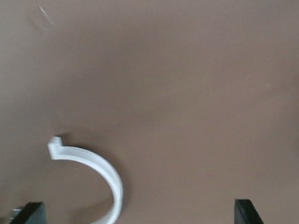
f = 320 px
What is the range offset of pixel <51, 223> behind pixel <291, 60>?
Approximately 12.2cm.
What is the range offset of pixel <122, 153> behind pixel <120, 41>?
Approximately 7.1cm.
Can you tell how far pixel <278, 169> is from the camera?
I'd say 49.6cm.
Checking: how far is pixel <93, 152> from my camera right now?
I'd say 48.7cm.
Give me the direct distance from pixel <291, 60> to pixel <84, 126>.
Roughly 30.4cm.
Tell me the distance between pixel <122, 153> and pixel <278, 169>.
Around 24.4cm, point to point.
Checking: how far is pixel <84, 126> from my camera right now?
It's 46.9cm away.
